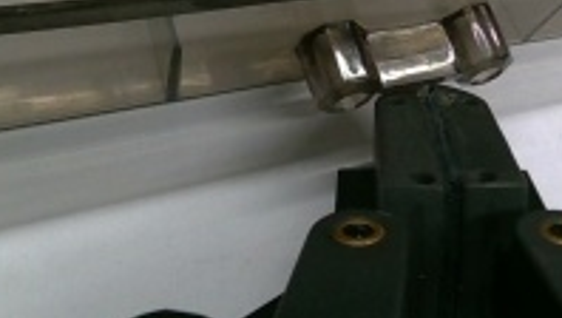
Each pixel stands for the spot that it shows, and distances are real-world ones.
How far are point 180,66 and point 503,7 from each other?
0.170 feet

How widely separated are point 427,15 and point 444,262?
0.038m

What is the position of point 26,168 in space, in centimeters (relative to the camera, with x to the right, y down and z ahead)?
(-3.7, 0.1, 9.9)

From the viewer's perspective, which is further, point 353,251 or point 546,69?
point 546,69

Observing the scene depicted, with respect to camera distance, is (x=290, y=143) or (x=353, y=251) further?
(x=290, y=143)

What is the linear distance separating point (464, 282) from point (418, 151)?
0.059ft

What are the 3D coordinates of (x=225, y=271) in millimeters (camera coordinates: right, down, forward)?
(-8, 17, 98)

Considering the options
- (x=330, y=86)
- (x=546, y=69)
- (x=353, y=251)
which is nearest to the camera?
(x=353, y=251)

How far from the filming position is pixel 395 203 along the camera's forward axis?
7.6 centimetres

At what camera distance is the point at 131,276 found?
96 mm

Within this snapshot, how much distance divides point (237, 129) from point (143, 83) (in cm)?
2.3

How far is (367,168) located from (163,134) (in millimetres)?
35

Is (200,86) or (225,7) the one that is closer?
(225,7)

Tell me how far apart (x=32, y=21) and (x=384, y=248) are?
0.044 meters

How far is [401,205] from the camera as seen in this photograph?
7.5 centimetres

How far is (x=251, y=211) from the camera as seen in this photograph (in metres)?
0.102

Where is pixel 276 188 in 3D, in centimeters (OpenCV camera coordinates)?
(0.0, 0.5, 10.4)

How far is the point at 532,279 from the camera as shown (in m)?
0.063

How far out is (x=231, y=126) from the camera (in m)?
0.107

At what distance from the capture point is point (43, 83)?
0.260ft

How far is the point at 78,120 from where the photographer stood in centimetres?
10.2

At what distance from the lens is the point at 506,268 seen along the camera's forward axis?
6.9 centimetres

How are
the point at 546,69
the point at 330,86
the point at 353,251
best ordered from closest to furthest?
the point at 353,251
the point at 330,86
the point at 546,69
